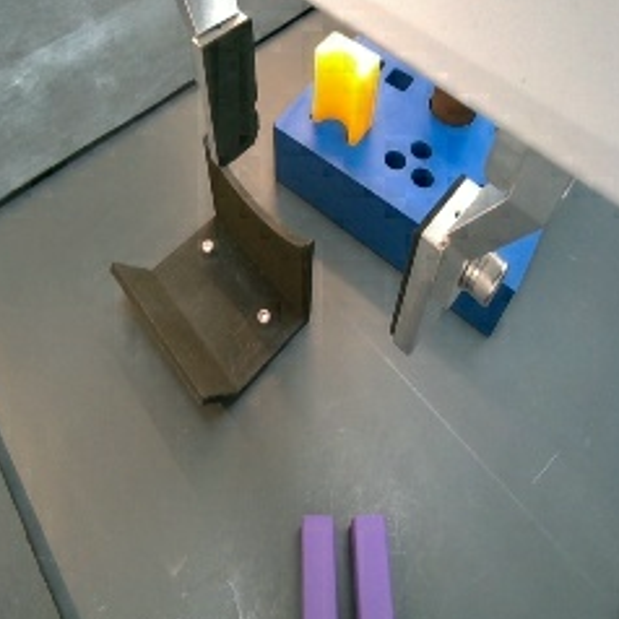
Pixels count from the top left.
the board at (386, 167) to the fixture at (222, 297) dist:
162 mm
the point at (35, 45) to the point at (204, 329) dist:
286 mm
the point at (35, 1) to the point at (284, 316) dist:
347 mm
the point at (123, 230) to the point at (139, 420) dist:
149 mm
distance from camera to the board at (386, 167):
348 mm
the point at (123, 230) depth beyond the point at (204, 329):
50 mm
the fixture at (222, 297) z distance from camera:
337 mm
